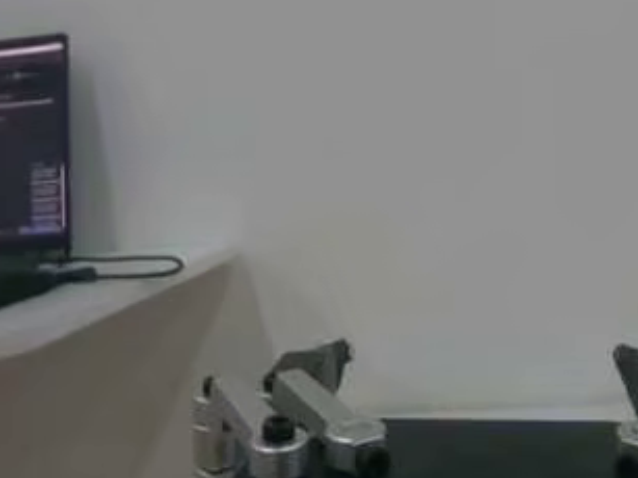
### What's the camera depth reading for the spot at pixel (237, 343)? Answer in a sentence.
I'd say 852 mm.

### How far back from the lens is the spot at pixel (427, 115)? Answer in a sentence.
It's 739 mm away.

### Guess how far the spot at pixel (479, 109) is from the lens. Answer in a sentence.
The spot at pixel (479, 109) sits about 718 mm away.

### Guess how far the spot at pixel (603, 102) is from the lens. Answer in a sentence.
I'd estimate 669 mm.

### distance camera the spot at pixel (593, 219)
Tell me briefly.
Depth: 688 mm.

### Give the depth of the spot at pixel (454, 82) relative to the camera. Tell me briefly.
About 724 mm from the camera.

### Please report the distance between the lens and the spot at pixel (503, 395). Answer in a sentence.
I'd say 746 mm.

### Now find how far the spot at pixel (237, 343) is from the spot at pixel (454, 82). Answer in a sentence.
I get 397 mm.

